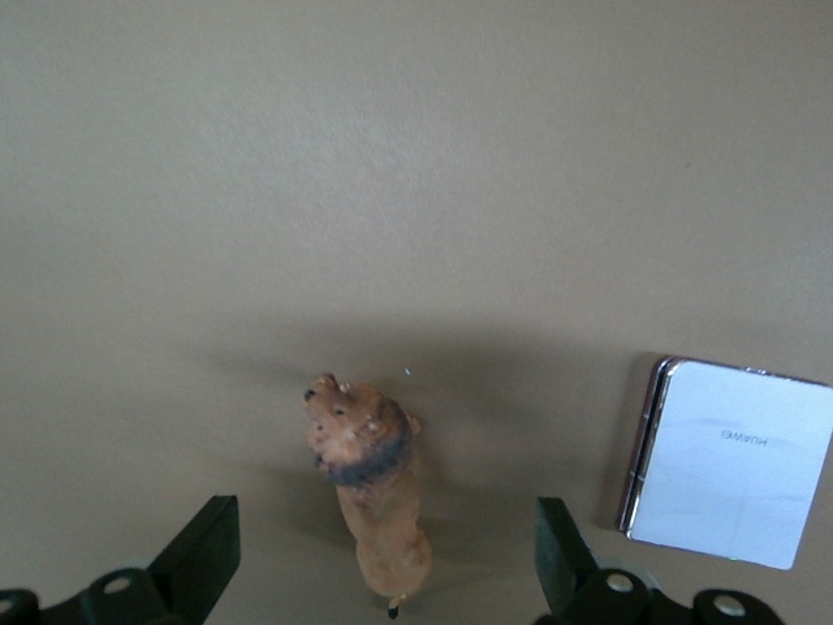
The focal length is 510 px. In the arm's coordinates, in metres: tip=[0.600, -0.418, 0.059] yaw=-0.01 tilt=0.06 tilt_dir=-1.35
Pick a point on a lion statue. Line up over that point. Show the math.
Lion statue: pixel (371, 488)
Where the gripper would land: (390, 493)
Gap right in the picture ≈ -0.006 m
Gap up in the picture ≈ 0.004 m
Picture right, in the arm's axes = (cos(yaw), sin(yaw)) = (cos(-0.01), sin(-0.01)) = (1.000, -0.010)
Picture up, in the arm's axes = (-sin(yaw), cos(yaw)) = (0.010, 1.000)
Move = gap right × picture right + gap up × picture up = -0.006 × (1.000, -0.010) + 0.004 × (0.010, 1.000) = (-0.006, 0.004) m
Target = tip + move = (0.600, -0.418) + (-0.006, 0.004) = (0.594, -0.414) m
Length of the move = √((-0.006)² + 0.004²) = 0.007 m
Lined up to begin with (within 0.02 m)? 0.007 < 0.02, so yes
